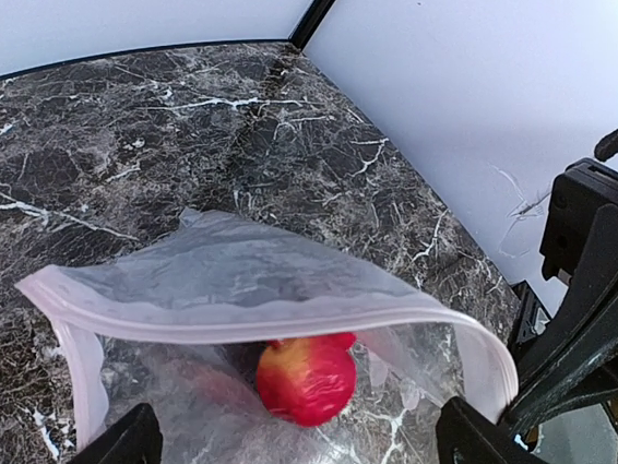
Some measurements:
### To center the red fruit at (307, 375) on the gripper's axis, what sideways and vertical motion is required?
right by 0.8cm, down by 10.9cm

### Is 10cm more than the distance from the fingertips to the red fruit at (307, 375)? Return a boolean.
false

